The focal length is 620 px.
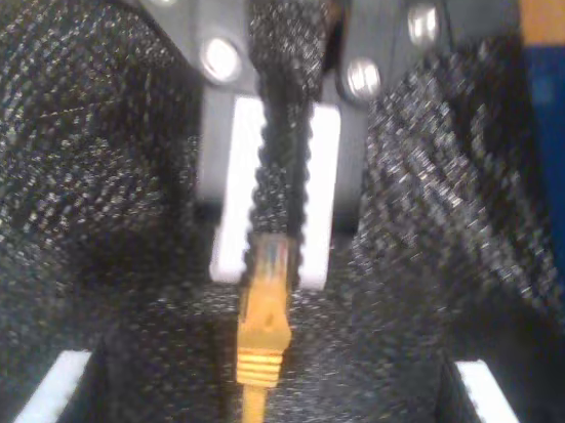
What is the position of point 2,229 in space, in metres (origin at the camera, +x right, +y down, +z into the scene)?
(-0.198, 0.013, 0.444)

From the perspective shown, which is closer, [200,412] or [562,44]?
[200,412]

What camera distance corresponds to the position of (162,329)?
0.441 metres

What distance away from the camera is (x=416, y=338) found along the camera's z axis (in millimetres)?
465

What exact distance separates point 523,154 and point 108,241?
0.336 metres

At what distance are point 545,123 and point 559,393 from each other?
0.800ft

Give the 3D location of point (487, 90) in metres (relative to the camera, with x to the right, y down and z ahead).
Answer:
(0.170, -0.100, 0.523)

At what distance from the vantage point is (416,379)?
45.7 cm

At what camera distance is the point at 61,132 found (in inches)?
18.23

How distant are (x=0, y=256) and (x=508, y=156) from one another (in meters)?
0.395

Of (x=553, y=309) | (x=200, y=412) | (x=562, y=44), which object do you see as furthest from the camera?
(x=562, y=44)

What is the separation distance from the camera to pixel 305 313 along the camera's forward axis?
0.456m

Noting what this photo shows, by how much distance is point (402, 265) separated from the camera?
18.77 inches

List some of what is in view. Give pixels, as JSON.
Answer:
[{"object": "plug", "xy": [270, 258]}, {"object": "orange boot", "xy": [261, 333]}]

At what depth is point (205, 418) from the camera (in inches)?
16.91

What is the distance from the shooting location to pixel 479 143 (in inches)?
20.07

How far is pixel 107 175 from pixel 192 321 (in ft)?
0.408
